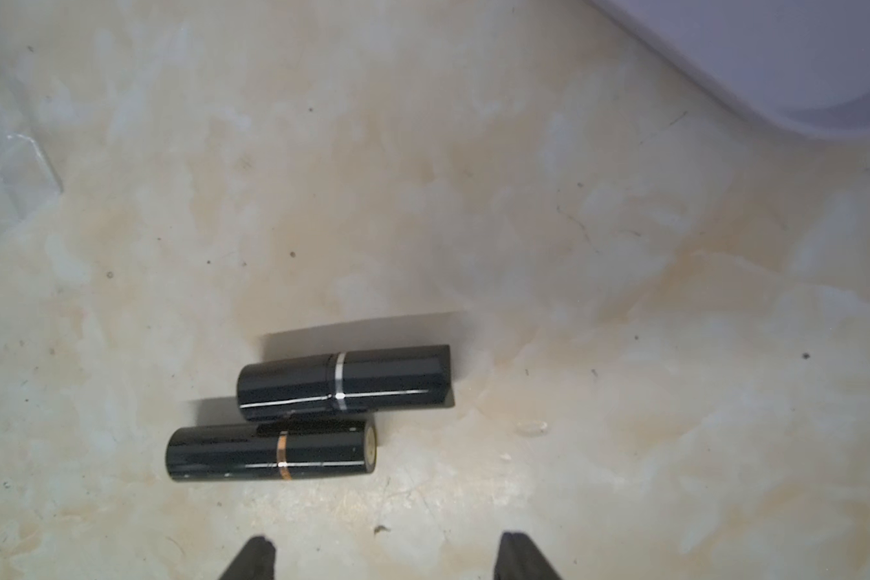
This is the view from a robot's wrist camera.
Turned upside down, would this picture show the copper-banded lipstick @ (270, 452) on the gripper's right? yes
From the camera's view, if the gripper moved a little rightward, would the space between it and the copper-banded lipstick @ (270, 452) get smaller or larger? larger
